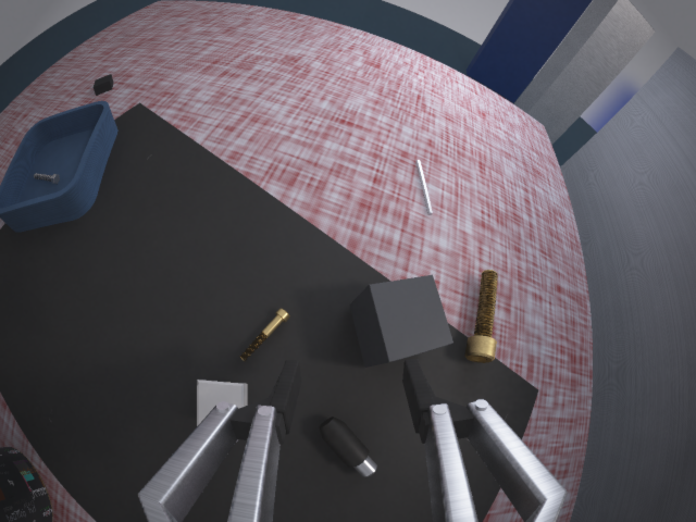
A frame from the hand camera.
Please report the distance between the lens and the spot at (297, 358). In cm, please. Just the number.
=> 18.2
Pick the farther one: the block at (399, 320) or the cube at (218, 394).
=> block
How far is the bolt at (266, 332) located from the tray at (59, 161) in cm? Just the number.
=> 29.2
